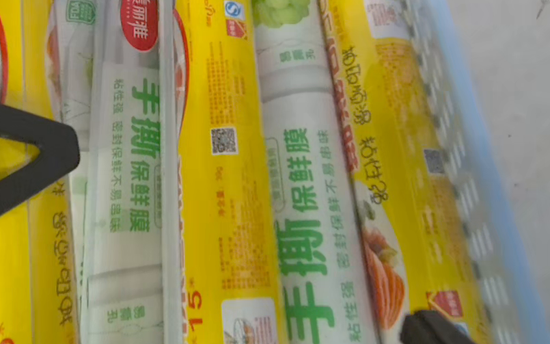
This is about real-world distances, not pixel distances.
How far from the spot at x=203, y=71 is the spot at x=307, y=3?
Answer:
77mm
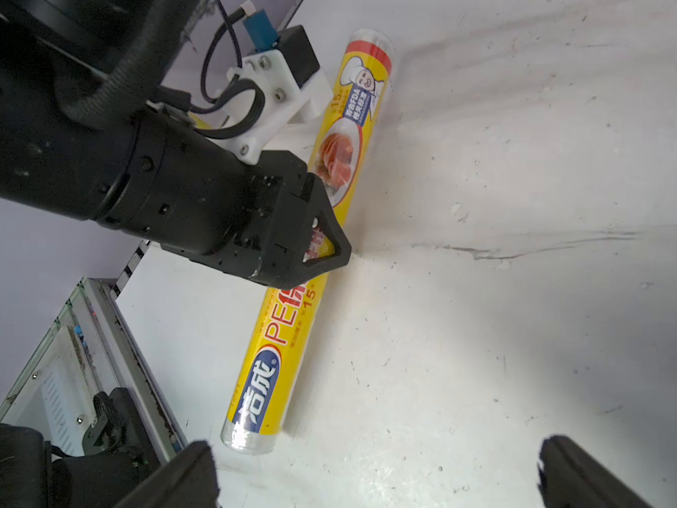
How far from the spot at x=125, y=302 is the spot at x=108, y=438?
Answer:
158mm
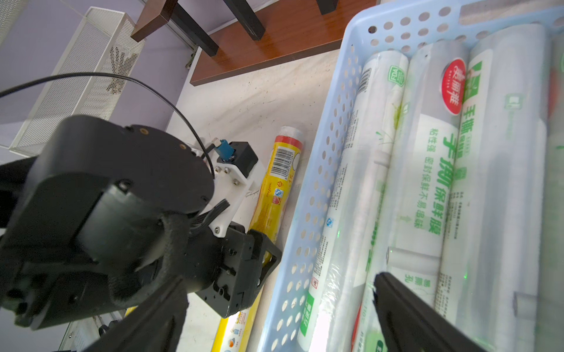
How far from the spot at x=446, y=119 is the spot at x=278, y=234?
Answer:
210mm
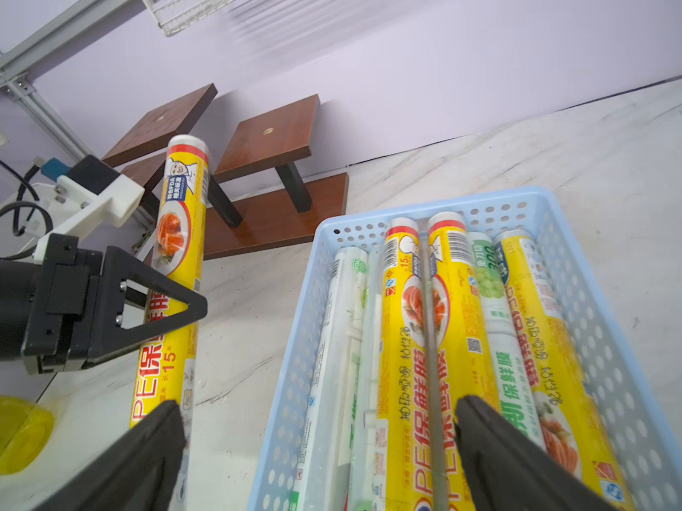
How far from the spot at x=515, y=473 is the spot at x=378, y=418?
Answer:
173mm
